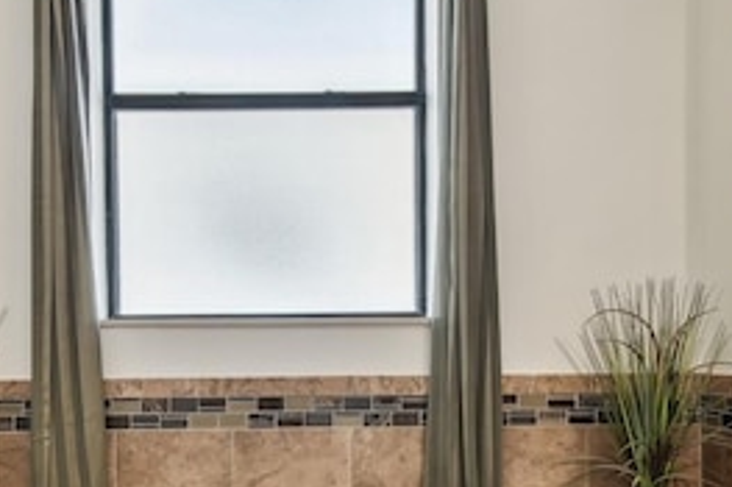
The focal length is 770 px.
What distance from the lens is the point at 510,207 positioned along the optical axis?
7.00 feet

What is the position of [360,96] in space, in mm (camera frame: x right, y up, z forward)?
(-34, 405, 2252)

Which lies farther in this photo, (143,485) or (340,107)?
(340,107)

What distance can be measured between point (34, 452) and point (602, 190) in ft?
5.31

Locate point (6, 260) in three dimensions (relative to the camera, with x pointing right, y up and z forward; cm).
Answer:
(-95, -4, 190)

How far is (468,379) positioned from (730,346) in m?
0.64

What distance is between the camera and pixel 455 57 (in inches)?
81.3

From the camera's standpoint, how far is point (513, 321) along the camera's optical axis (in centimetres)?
211

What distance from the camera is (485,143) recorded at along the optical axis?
204cm

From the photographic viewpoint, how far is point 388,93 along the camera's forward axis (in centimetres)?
227

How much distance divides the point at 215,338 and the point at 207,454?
0.30 m

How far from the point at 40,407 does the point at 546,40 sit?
1.62 meters

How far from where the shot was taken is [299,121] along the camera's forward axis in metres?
2.23

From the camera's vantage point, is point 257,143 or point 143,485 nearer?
point 143,485

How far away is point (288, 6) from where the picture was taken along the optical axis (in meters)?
2.29

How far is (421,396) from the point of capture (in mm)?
2015

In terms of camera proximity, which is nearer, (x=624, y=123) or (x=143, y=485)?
(x=143, y=485)

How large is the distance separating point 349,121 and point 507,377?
83 centimetres

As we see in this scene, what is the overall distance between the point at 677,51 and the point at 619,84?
0.58ft

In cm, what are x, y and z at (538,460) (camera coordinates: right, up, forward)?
(43, -57, 204)

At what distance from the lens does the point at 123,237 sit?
6.97 ft
